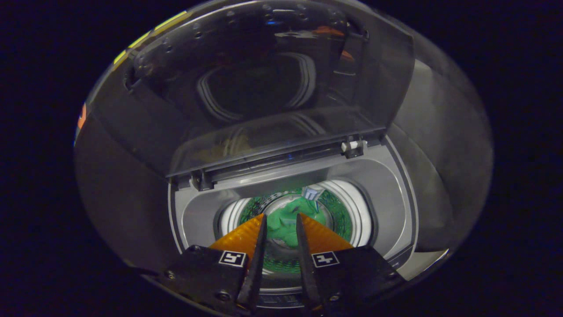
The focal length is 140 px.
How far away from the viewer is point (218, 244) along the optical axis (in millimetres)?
85
